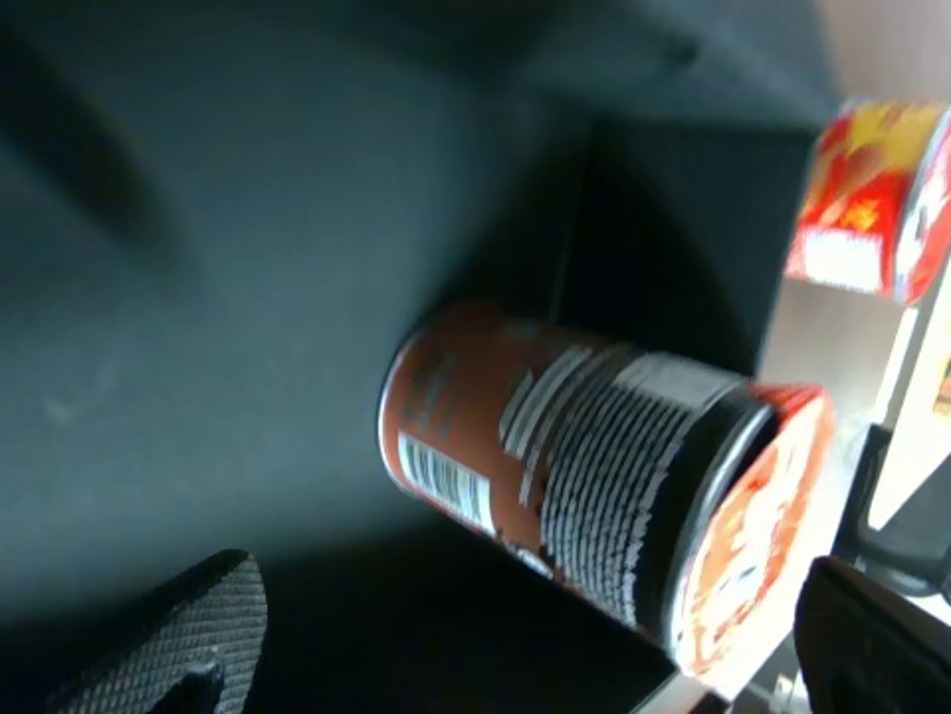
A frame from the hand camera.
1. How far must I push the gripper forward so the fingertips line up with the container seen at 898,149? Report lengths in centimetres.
14.6 cm
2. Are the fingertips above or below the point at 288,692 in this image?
above
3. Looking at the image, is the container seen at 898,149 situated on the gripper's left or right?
right
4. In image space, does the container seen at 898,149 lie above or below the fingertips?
above
